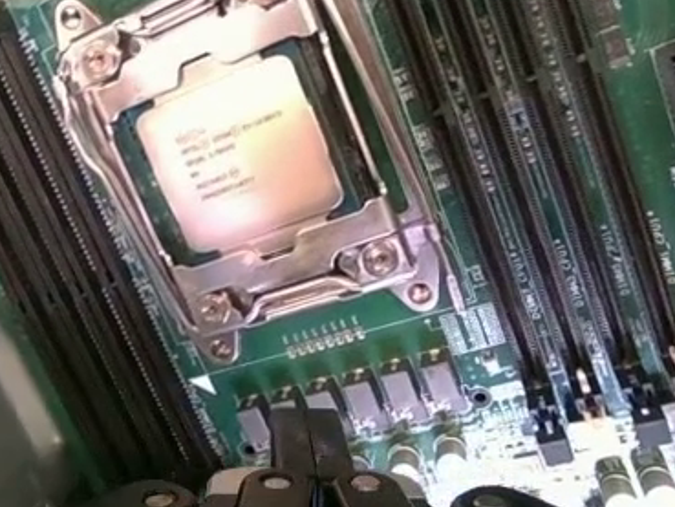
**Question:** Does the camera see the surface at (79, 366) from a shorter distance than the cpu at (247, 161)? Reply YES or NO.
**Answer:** NO

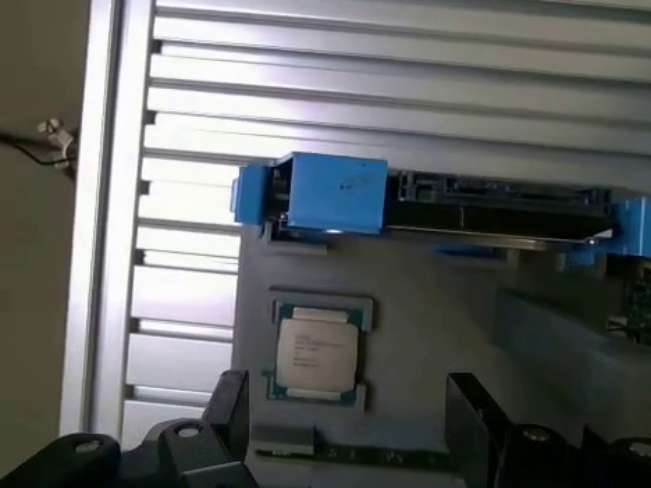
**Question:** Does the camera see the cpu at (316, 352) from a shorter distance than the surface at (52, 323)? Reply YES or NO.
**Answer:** YES

